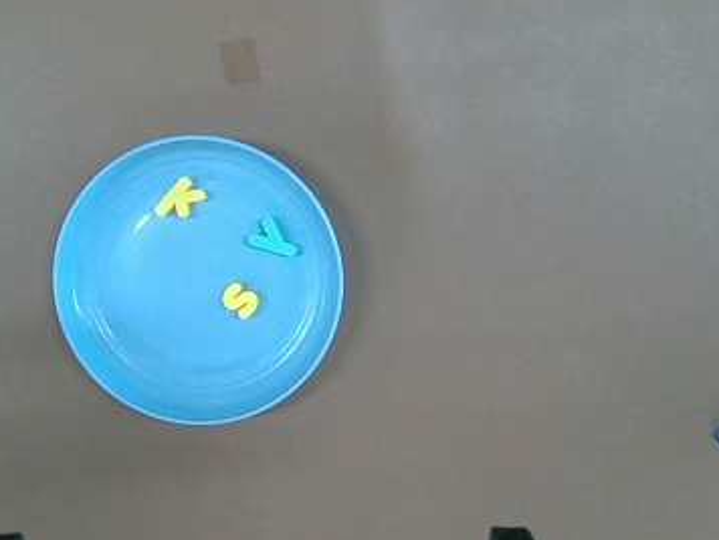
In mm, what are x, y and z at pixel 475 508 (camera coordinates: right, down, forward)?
(83, 172, 577)

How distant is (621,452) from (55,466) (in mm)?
410

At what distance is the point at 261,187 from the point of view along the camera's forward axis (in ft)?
1.75

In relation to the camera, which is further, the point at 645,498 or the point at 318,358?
the point at 645,498

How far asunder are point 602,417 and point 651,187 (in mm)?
166

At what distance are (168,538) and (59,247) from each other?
0.23m

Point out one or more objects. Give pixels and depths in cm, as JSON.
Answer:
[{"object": "blue plate", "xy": [144, 332], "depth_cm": 54.6}]

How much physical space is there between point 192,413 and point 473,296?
0.21 metres

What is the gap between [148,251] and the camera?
53.9 cm

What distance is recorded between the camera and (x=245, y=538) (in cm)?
57.4

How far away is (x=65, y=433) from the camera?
560mm

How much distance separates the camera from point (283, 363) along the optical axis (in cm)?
54.7

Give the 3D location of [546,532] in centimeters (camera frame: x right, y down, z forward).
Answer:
(13.5, 19.0, 58.1)

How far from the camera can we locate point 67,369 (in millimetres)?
554

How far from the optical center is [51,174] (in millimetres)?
537

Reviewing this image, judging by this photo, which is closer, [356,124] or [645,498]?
[356,124]

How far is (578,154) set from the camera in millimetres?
548
